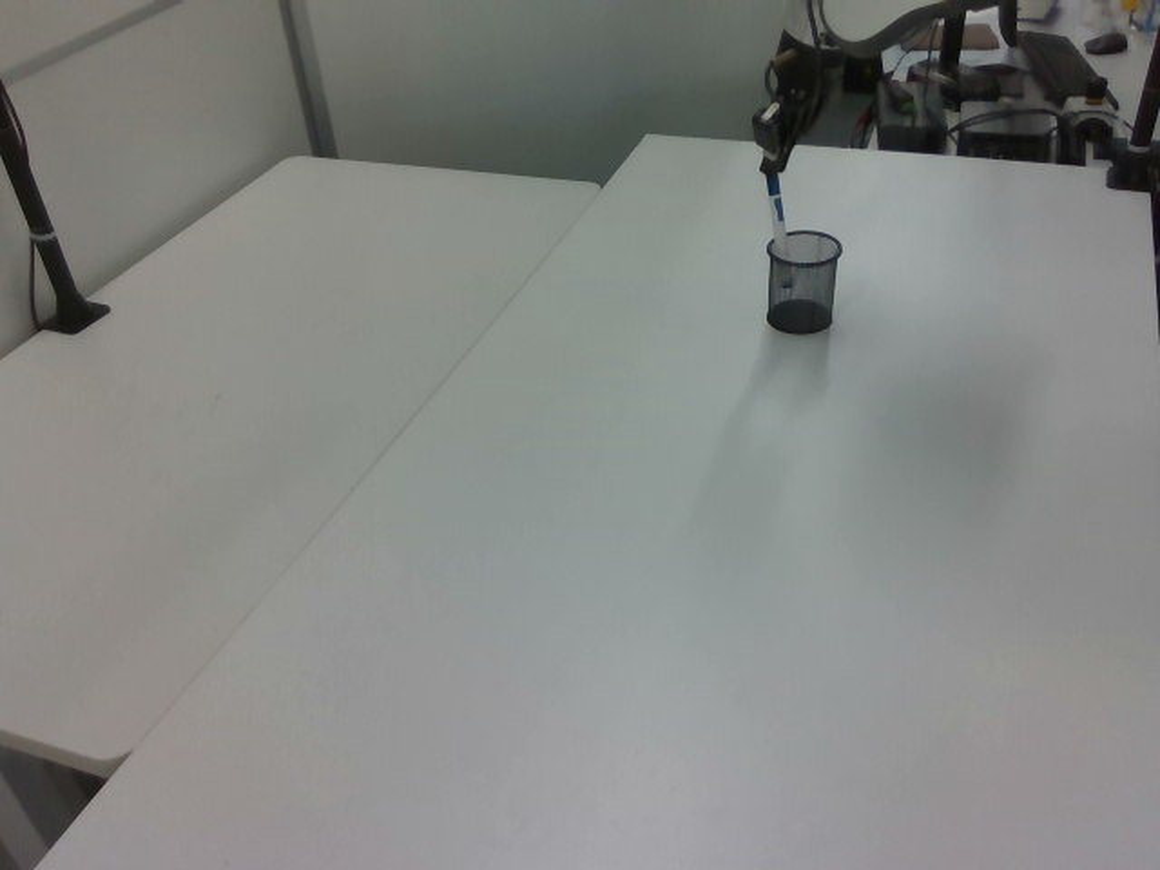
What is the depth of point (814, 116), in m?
1.301
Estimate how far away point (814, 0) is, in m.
1.136
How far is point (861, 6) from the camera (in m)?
1.009
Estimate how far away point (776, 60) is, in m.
1.221
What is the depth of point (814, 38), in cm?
116.2
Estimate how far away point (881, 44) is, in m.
1.030
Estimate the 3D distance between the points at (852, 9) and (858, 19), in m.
0.010
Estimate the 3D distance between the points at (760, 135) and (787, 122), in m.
0.034
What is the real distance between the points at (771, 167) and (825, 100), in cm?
9.8
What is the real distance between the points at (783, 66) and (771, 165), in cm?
13.1
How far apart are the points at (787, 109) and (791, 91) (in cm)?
2.3
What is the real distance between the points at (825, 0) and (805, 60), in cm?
15.4
